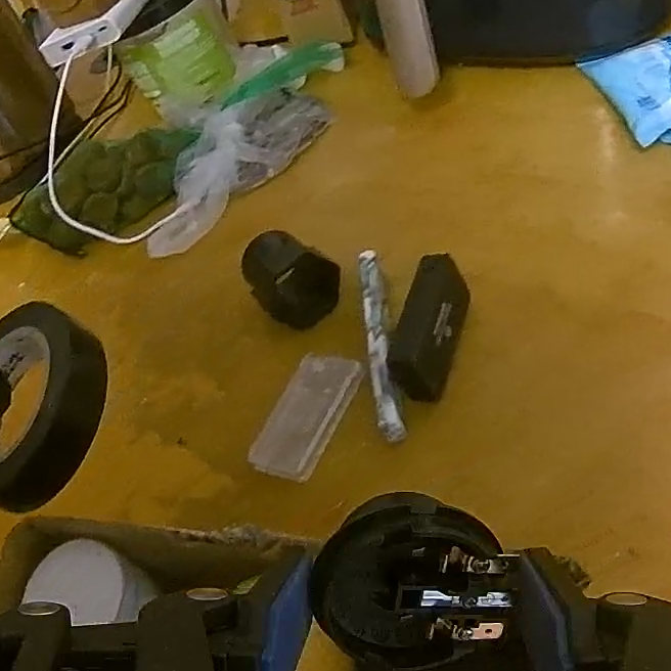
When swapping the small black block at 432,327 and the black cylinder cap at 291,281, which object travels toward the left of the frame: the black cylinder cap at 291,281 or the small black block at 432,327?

the small black block

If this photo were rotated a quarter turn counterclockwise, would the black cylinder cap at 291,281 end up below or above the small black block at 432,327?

below

